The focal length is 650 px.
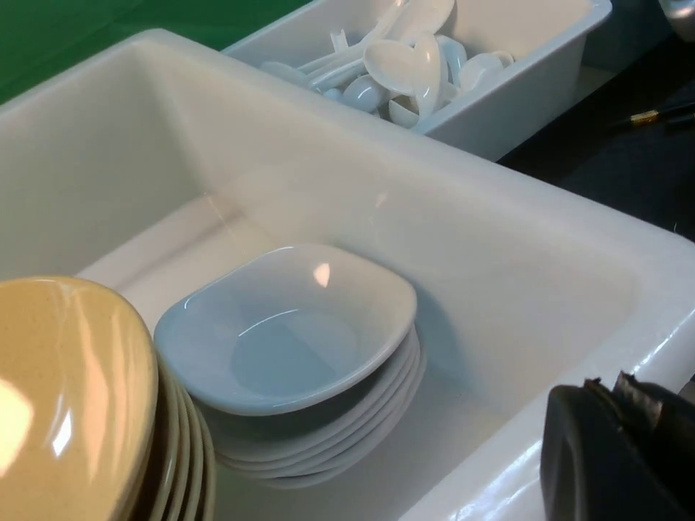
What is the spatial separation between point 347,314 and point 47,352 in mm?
149

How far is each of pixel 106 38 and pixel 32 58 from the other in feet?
0.21

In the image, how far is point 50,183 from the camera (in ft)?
1.78

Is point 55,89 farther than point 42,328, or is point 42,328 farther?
point 55,89

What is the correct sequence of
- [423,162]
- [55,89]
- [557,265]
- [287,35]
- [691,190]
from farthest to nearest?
[287,35] > [55,89] > [691,190] > [423,162] > [557,265]

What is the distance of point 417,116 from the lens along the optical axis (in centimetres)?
54.4

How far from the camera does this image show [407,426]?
353 mm

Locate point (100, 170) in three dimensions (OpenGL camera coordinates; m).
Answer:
(-0.209, 0.076, -0.559)

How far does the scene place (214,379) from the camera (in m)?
0.31

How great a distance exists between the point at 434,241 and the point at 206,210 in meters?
0.33

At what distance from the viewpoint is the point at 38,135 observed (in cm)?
52.4

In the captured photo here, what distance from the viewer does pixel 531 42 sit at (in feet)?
1.76

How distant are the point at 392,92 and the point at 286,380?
0.33 metres

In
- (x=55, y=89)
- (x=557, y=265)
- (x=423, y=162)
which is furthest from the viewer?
(x=55, y=89)

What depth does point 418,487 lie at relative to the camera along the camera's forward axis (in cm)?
32.6

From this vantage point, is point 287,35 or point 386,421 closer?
point 386,421

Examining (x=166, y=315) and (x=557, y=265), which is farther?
(x=166, y=315)

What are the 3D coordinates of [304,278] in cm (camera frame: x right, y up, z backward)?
(-2.5, -1.0, -37.7)

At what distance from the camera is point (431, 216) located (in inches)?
11.82

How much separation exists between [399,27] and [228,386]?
416 mm

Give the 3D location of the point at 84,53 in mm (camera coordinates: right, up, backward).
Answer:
(-226, 178, -571)

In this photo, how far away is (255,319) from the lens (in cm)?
36.5
